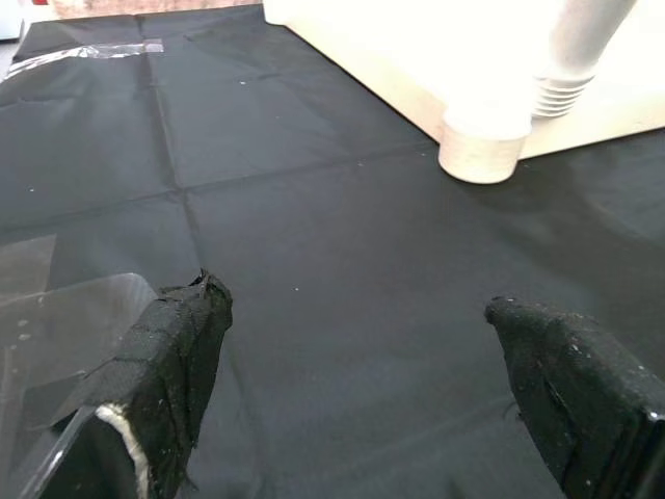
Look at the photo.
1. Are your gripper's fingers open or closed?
They are open, with a wide gap between them.
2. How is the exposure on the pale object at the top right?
It is overexposed, with parts of it washed out to white.
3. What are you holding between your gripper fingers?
Nothing
4. how much behind the spot located at <567, 88> is point <230, 135>
9.0 centimeters
